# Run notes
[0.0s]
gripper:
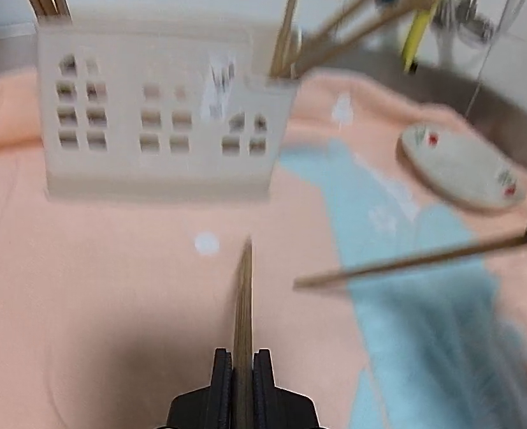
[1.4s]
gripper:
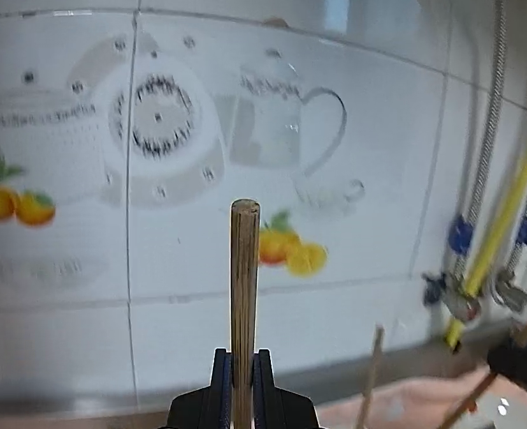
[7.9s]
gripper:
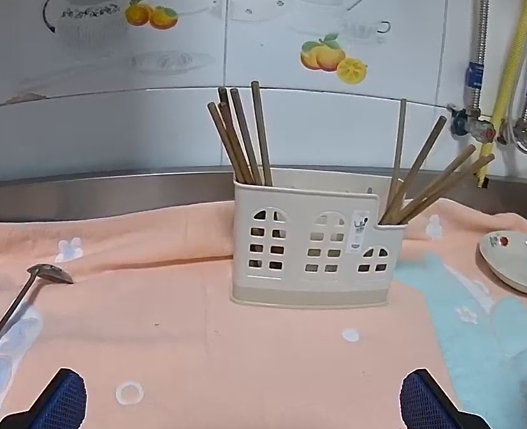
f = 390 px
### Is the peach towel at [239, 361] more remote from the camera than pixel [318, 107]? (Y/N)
N

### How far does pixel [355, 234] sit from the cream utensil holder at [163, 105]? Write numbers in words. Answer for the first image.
nineteen centimetres

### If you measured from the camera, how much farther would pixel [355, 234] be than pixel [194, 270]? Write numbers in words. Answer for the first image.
eight centimetres

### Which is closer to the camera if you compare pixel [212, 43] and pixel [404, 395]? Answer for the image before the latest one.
pixel [212, 43]

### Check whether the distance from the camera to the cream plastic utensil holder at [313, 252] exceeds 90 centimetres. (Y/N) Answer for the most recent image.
N

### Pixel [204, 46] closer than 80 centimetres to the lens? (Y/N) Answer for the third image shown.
Y

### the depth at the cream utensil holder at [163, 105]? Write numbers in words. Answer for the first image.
twenty-six centimetres

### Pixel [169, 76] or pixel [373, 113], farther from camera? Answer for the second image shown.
pixel [373, 113]

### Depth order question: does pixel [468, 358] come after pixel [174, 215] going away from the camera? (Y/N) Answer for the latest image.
N

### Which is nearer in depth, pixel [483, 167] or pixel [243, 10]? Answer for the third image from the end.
pixel [243, 10]

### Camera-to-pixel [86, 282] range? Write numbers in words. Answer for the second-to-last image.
thirty-one centimetres

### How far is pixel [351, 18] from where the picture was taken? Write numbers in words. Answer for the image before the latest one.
thirty-four centimetres

